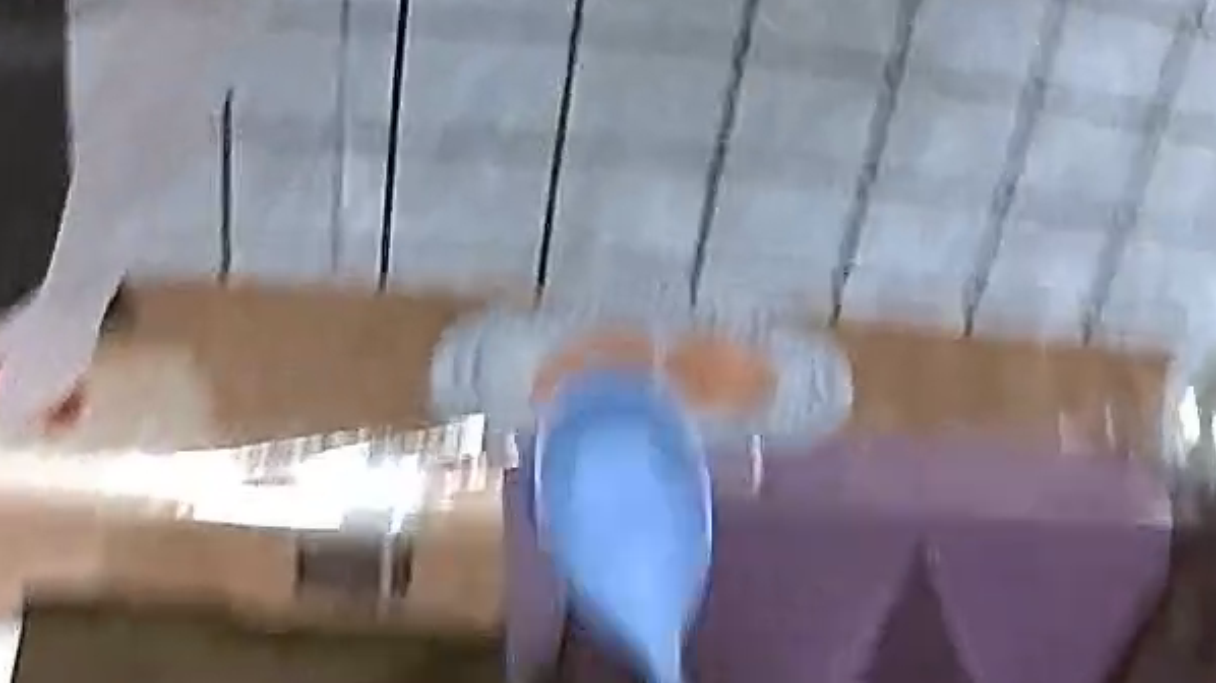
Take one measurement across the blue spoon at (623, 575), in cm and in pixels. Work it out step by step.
Real size ≈ 3.1 cm
Opposite edges: (560, 575), (708, 575)
Size in the image = 708 - 560 = 148 px
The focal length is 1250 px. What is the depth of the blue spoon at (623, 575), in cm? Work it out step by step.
Depth = focal length · real size / size in the image = 1250 · 3.1 / 148 = 26.2 cm
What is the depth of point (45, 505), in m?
0.33
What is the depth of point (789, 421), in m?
0.36
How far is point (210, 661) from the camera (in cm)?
32.1
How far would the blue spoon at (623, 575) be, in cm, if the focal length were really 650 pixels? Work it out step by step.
Depth = focal length · real size / size in the image = 650 · 3.1 / 148 = 13.6 cm
